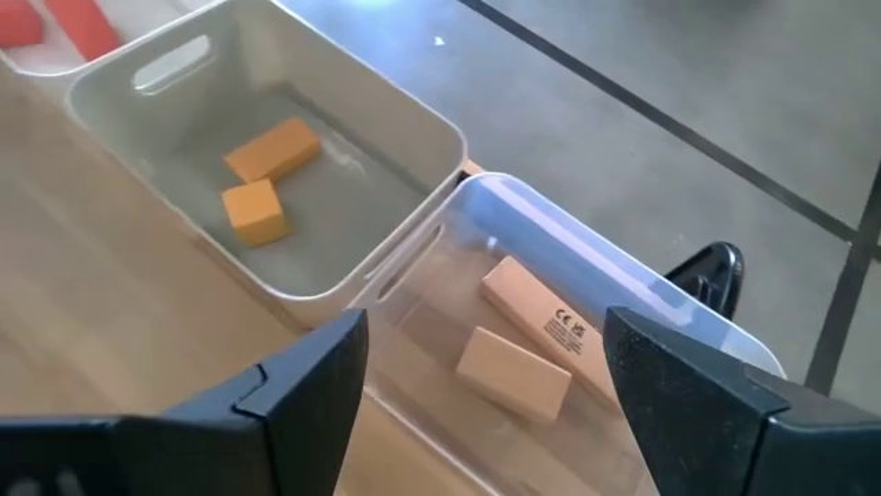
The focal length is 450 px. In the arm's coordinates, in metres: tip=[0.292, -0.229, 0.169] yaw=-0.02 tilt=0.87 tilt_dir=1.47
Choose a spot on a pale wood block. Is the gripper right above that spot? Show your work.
Pale wood block: pixel (518, 379)
Spot straight below the gripper: (433, 428)
Gap right in the picture ~ 0.046 m
Gap up in the picture ~ 0.023 m
Picture right, in the arm's axes = (cos(yaw), sin(yaw)) = (cos(-0.02), sin(-0.02)) = (1.000, -0.020)
Picture up, in the arm's axes = (-sin(yaw), cos(yaw)) = (0.020, 1.000)
Move = gap right * picture right + gap up * picture up = 0.046 * (1.000, -0.020) + 0.023 * (0.020, 1.000) = (0.046, 0.022) m
Goal = tip + move = (0.292, -0.229) + (0.046, 0.022) = (0.338, -0.207) m
Length of the move = sqrt(0.046**2 + 0.022**2) = 0.051 m
Lined up (within 0.02 m)? 0.051 >= 0.02, so no
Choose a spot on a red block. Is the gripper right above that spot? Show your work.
Red block: pixel (84, 26)
Spot straight below the gripper: (433, 428)
Gap right in the picture ~ -0.278 m
Gap up in the picture ~ 0.275 m
Picture right, in the arm's axes = (cos(yaw), sin(yaw)) = (cos(-0.02), sin(-0.02)) = (1.000, -0.020)
Picture up, in the arm's axes = (-sin(yaw), cos(yaw)) = (0.020, 1.000)
Move = gap right * picture right + gap up * picture up = -0.278 * (1.000, -0.020) + 0.275 * (0.020, 1.000) = (-0.273, 0.281) m
Goal = tip + move = (0.292, -0.229) + (-0.273, 0.281) = (0.019, 0.052) m
Length of the move = sqrt((-0.273)**2 + 0.281**2) = 0.392 m
Lined up (within 0.02 m)? 0.392 >= 0.02, so no
